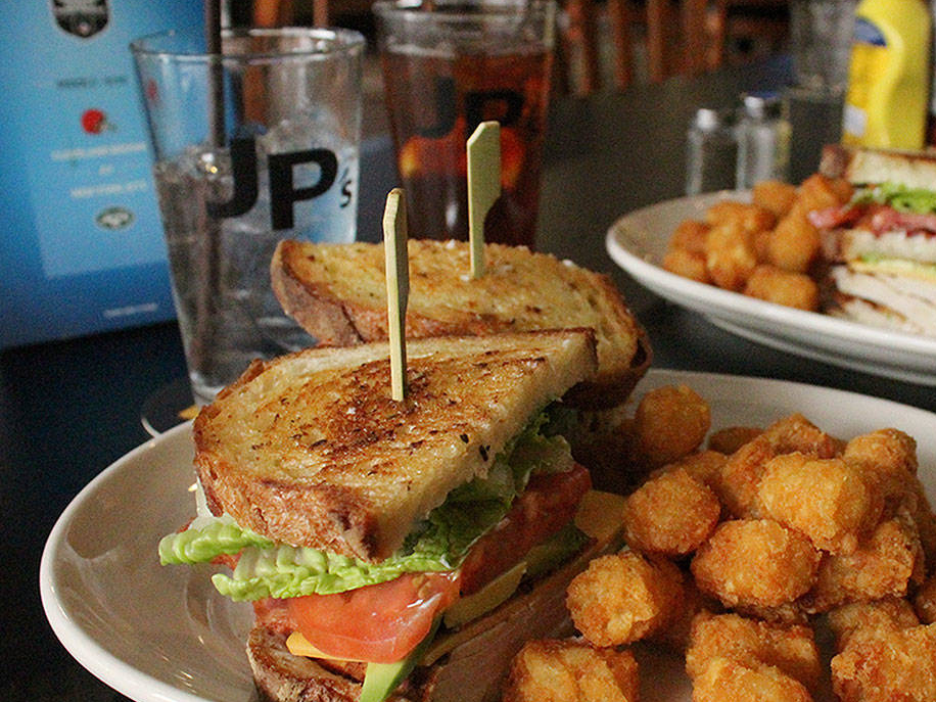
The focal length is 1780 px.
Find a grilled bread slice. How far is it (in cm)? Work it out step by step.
Pixel: (374, 440)
Edges: (202, 488), (594, 361)
Apparent span = √((594 - 202)² + (488 - 361)²) = 412 px
True span ≈ 12.0 cm
Depth = focal length × true span / apparent span = 1780 × 12.0 / 412 = 51.8 cm
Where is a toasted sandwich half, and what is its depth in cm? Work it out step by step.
Pixel: (395, 524)
Edges: (251, 668), (591, 333)
Apparent span = √((591 - 251)² + (668 - 333)²) = 477 px
True span ≈ 13.6 cm
Depth = focal length × true span / apparent span = 1780 × 13.6 / 477 = 50.8 cm
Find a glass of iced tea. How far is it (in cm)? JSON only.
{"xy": [462, 95], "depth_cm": 80.4}
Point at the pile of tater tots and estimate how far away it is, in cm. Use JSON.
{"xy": [770, 586], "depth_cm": 51.9}
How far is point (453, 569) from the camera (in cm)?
49.8
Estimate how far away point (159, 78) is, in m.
0.65
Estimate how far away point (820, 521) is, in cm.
52.3
